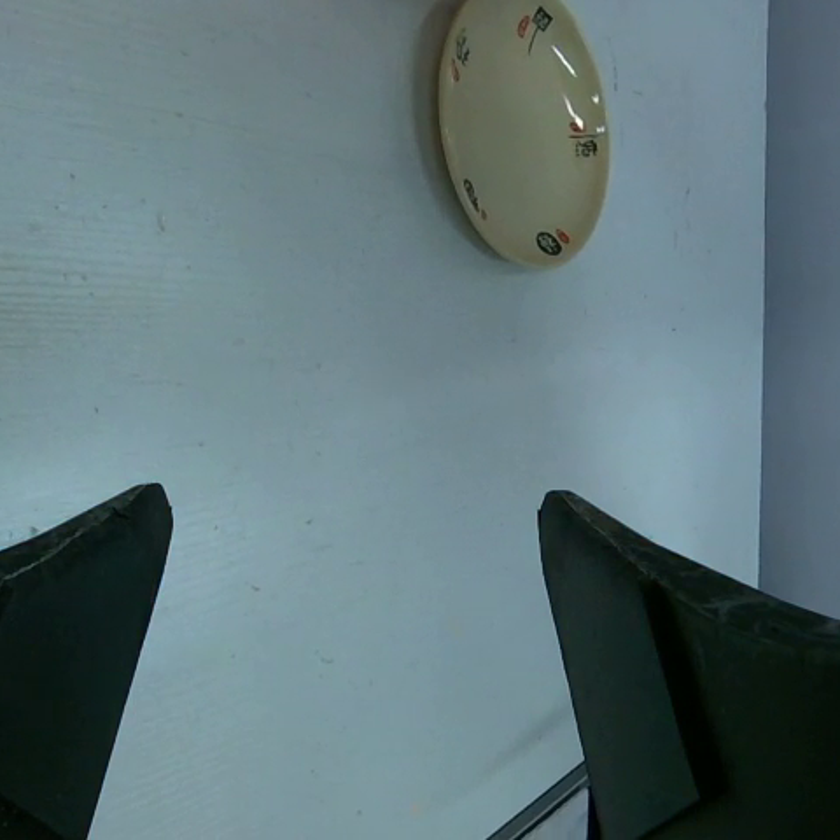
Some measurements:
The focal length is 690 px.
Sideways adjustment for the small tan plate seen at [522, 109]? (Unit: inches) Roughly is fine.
Roughly 3 inches to the right for the small tan plate seen at [522, 109].
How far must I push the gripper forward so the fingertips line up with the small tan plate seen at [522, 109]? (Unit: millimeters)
Approximately 300 millimeters.
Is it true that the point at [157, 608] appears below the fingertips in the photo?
Yes.
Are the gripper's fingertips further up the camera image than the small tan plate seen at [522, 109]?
No.
